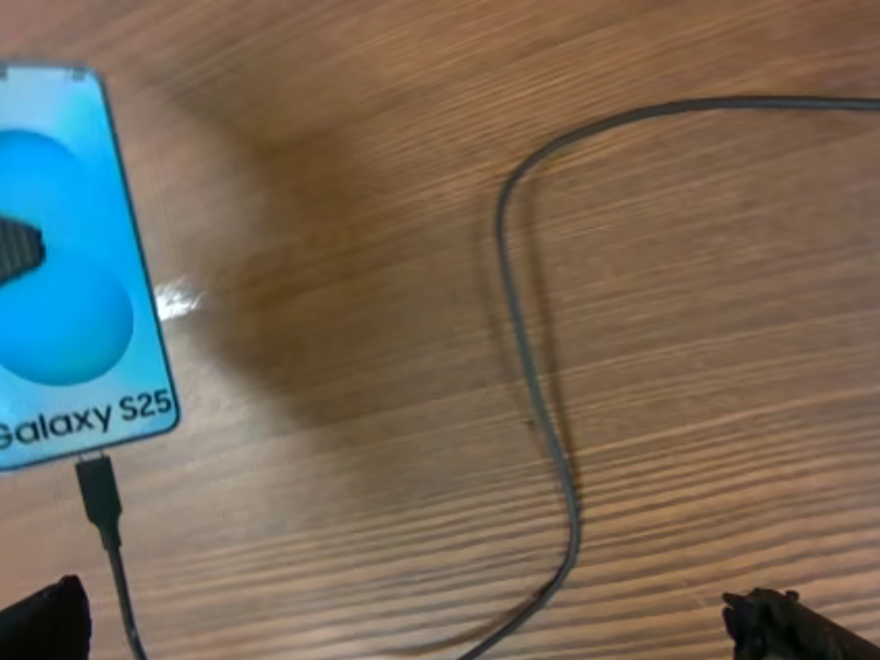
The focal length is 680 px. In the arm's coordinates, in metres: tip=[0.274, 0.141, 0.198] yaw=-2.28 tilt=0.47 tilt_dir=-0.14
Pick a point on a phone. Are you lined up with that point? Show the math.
Phone: at (57, 346)
Spot straight below the gripper: (542, 436)
Gap right in the picture ≈ -0.166 m
Gap up in the picture ≈ 0.038 m
Picture right, in the arm's axes = (cos(yaw), sin(yaw)) = (cos(-2.28), sin(-2.28)) = (-0.651, -0.759)
Picture up, in the arm's axes = (-sin(yaw), cos(yaw)) = (0.759, -0.651)
Move = gap right × picture right + gap up × picture up = -0.166 × (-0.651, -0.759) + 0.038 × (0.759, -0.651) = (0.137, 0.101) m
Goal = tip + move = (0.274, 0.141) + (0.137, 0.101) = (0.411, 0.242) m
Length of the move = √(0.137² + 0.101²) = 0.170 m
Lined up (within 0.02 m)? 0.170 ≥ 0.02, so no
